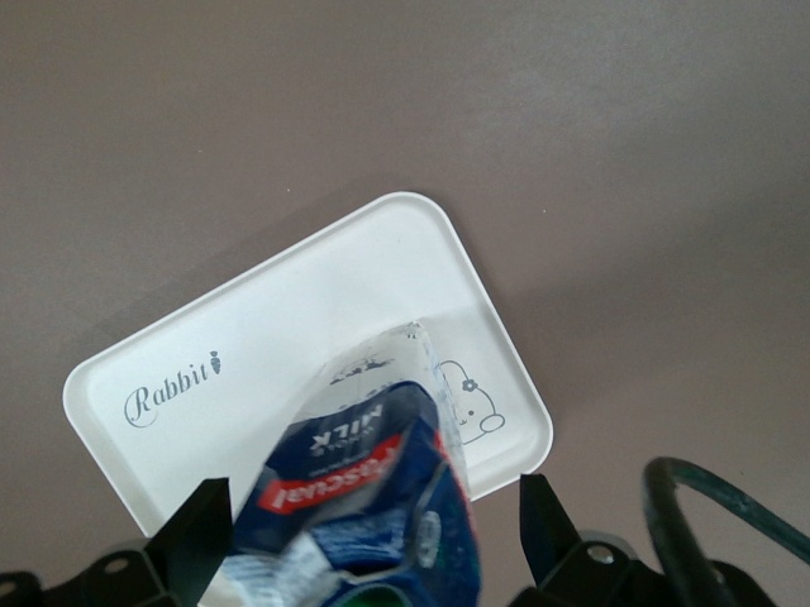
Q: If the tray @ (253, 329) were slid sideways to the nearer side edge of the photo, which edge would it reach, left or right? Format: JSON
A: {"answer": "left"}
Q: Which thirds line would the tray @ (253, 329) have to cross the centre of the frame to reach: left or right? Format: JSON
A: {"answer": "right"}
